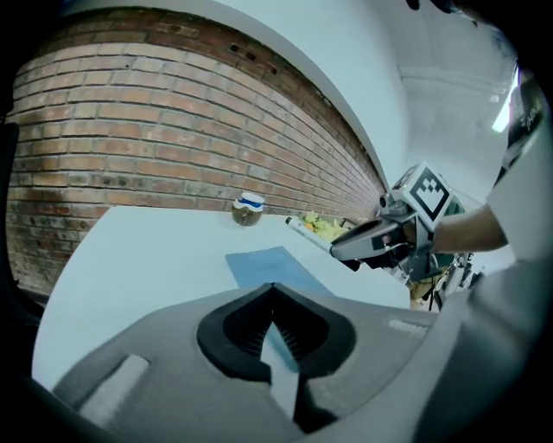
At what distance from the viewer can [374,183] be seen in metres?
1.569

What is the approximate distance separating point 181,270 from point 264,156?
1.780ft

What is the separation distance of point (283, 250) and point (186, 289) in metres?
0.227

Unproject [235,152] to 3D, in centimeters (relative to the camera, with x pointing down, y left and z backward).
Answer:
(-26.9, 15.4, -48.4)

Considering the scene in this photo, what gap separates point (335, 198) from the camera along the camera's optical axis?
1074mm

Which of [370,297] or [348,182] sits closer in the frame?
[370,297]

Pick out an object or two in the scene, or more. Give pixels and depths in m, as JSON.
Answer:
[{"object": "notebook", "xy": [269, 264], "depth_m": 0.258}]

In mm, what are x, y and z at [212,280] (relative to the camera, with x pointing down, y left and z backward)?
(99, 99, -188)

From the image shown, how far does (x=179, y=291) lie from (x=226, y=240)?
0.539 ft

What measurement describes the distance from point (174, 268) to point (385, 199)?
35.8 centimetres

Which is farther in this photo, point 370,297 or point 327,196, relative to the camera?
point 327,196

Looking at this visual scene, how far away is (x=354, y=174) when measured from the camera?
1.103 m

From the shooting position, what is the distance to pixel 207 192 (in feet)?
1.615

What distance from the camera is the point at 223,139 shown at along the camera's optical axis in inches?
17.17

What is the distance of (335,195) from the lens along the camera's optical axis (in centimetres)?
105.5

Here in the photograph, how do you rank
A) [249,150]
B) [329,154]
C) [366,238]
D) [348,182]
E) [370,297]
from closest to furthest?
[366,238]
[370,297]
[249,150]
[329,154]
[348,182]

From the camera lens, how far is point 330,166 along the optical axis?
850mm

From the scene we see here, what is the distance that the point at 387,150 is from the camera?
1.078 m
